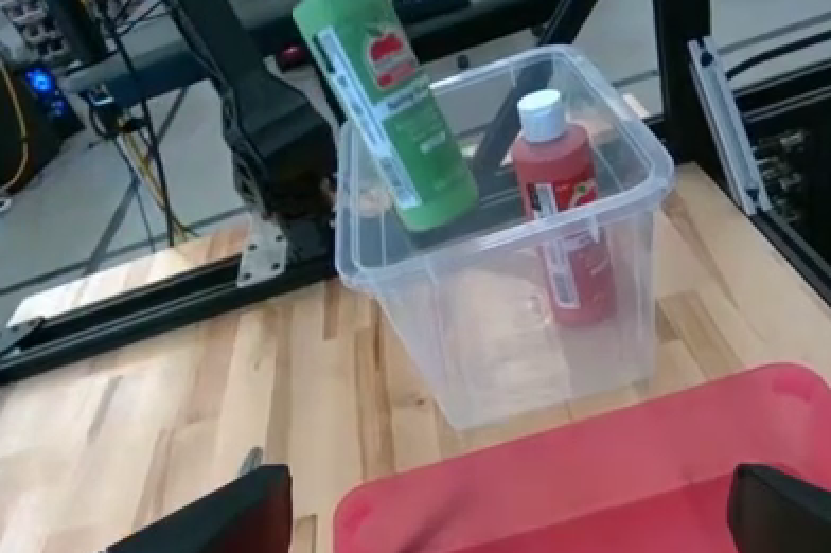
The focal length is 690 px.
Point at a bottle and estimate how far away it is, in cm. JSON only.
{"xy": [348, 24], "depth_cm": 34.5}
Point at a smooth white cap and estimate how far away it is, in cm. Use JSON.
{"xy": [541, 109], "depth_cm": 41.6}
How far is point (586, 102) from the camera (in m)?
0.472
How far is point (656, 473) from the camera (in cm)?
38.0
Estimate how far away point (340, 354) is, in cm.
57.0
